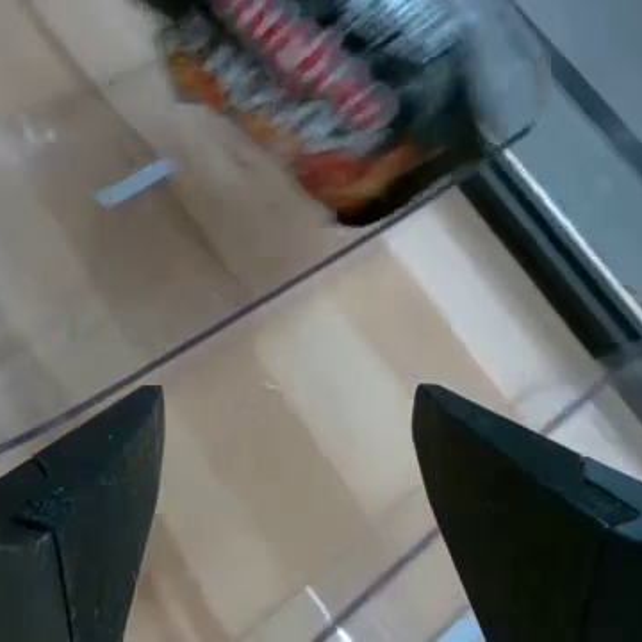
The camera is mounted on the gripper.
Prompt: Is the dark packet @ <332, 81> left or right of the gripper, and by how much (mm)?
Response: Around 15 millimeters to the right.

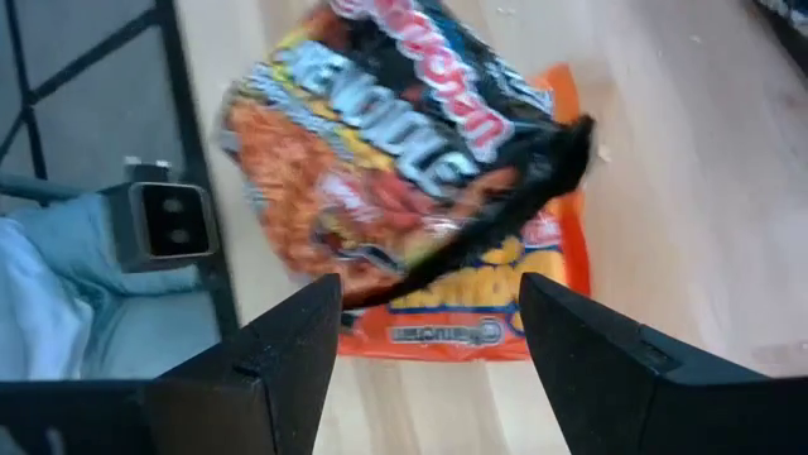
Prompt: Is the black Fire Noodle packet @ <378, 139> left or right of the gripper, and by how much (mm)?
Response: Around 18 millimeters to the left.

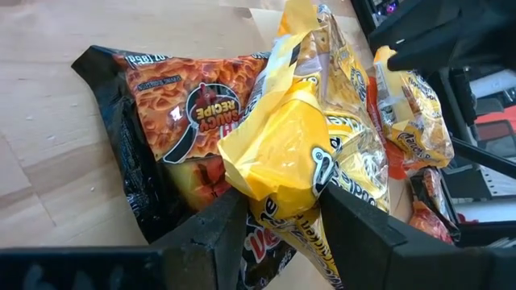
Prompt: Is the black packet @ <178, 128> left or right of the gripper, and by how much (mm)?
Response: Around 42 millimeters to the left.

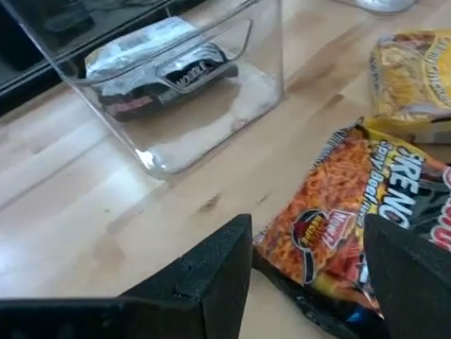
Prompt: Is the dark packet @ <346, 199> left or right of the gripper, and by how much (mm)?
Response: Around 31 millimeters to the right.

